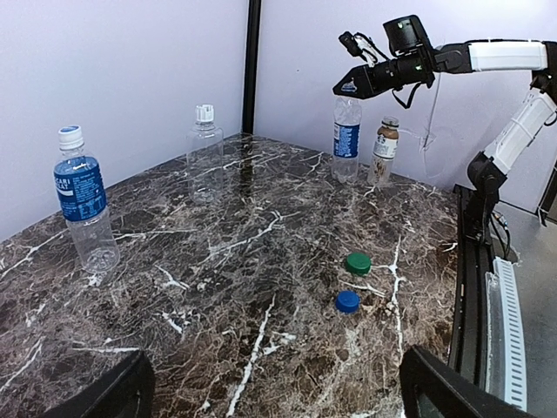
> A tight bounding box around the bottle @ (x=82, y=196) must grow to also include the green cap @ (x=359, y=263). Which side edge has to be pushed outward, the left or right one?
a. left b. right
b. right
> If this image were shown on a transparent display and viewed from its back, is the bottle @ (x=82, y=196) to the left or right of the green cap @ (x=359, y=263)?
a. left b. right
b. right
